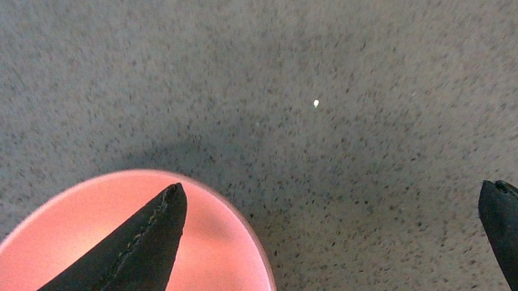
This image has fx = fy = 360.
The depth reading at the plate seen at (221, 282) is 19.5cm.
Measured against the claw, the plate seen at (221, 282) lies left.
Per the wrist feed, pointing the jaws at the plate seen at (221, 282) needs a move down.
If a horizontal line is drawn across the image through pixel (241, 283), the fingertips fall above it.
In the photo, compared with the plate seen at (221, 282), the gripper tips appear higher.
